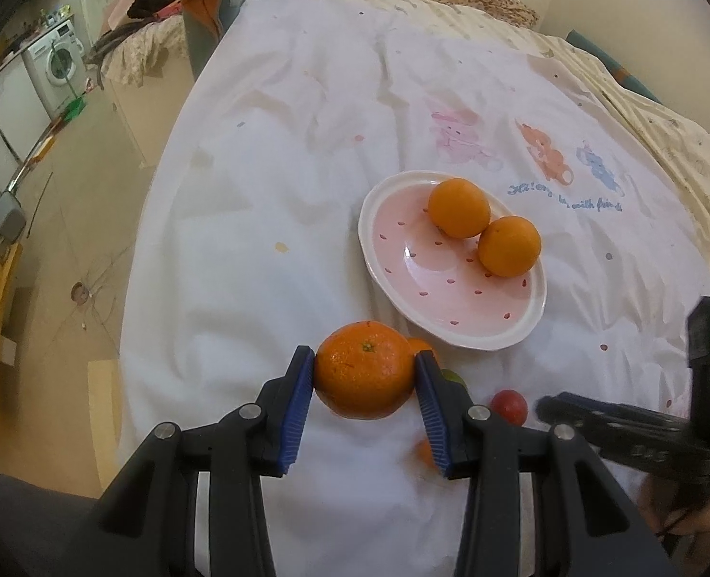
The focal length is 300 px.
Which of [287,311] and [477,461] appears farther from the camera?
[287,311]

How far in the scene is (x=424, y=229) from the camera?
286 millimetres

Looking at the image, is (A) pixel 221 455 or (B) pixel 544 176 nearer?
(A) pixel 221 455

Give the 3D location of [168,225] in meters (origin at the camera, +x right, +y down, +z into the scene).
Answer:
(-0.182, -0.060, 0.242)

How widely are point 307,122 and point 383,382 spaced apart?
31.7 centimetres

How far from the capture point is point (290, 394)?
88 millimetres

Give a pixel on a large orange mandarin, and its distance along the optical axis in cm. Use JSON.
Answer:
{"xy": [364, 370], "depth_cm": 10.4}

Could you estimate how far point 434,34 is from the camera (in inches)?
21.22

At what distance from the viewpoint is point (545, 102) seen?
459mm

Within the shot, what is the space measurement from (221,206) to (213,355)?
13.0 centimetres

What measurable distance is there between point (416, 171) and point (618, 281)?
12.20 inches

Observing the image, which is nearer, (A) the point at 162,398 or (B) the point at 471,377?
(A) the point at 162,398

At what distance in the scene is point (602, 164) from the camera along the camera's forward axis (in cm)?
39.6

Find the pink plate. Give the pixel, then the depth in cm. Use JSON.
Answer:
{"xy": [376, 267], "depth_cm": 22.8}

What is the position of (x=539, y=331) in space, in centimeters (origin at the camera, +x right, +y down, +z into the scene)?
(17.8, 4.3, 24.4)

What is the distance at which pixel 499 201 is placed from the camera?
0.975 feet

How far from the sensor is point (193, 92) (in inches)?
10.72

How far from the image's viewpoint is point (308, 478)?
16.4 centimetres

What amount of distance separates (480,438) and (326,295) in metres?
0.167
